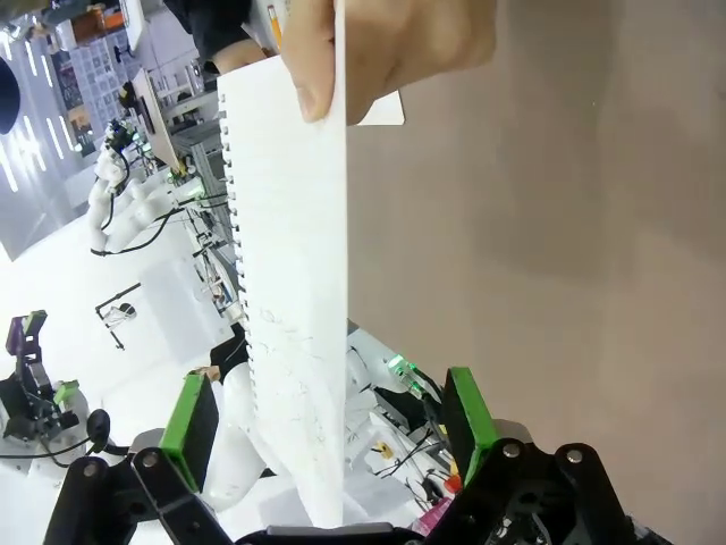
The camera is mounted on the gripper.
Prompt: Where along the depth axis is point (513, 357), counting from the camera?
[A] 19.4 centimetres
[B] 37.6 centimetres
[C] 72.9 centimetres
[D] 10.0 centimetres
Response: [B] 37.6 centimetres

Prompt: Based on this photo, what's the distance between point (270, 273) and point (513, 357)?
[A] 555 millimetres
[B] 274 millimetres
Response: [B] 274 millimetres

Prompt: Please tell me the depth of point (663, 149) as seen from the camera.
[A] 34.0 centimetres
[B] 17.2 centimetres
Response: [B] 17.2 centimetres

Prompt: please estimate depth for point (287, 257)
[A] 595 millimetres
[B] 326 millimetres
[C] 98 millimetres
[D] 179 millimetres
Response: [D] 179 millimetres

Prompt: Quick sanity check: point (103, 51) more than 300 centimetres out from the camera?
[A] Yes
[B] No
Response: [A] Yes

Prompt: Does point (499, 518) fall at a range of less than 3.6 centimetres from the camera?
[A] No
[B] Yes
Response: [A] No

